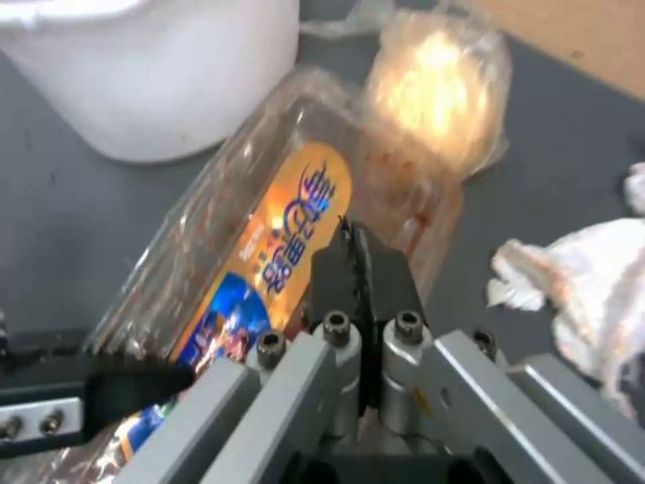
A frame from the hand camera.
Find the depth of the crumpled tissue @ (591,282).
Estimated at 14 cm.
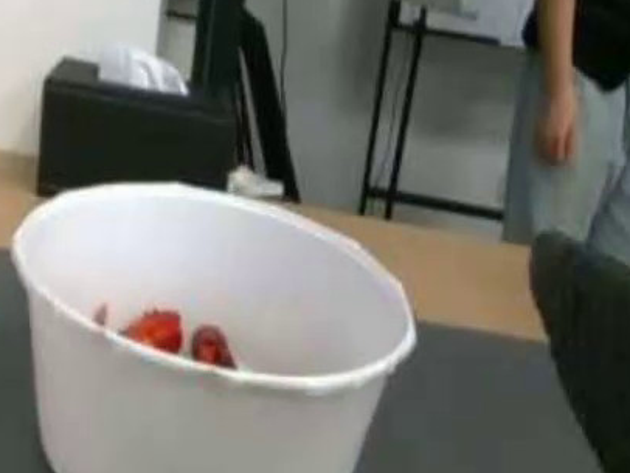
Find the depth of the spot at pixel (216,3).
Estimated at 101 cm.
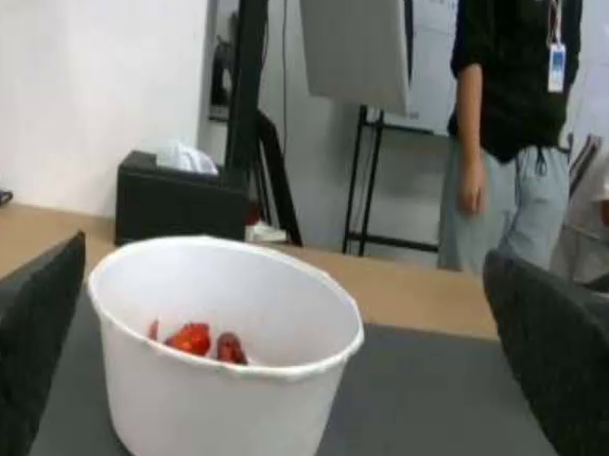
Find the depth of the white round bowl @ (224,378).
Estimated at 34 cm.
